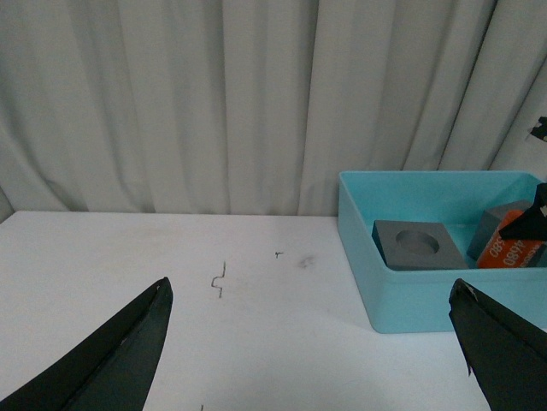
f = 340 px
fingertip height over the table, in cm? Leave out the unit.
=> 25.4
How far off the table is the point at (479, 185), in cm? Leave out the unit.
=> 7.6
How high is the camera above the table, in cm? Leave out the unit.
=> 32.5
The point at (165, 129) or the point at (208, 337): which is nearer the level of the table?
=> point at (208, 337)
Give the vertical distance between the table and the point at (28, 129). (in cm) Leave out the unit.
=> 15.7
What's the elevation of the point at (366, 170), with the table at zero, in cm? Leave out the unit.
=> 9.5
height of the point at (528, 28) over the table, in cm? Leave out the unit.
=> 29.9
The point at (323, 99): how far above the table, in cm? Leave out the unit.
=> 21.0
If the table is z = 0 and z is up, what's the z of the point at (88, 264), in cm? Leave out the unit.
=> 0.0
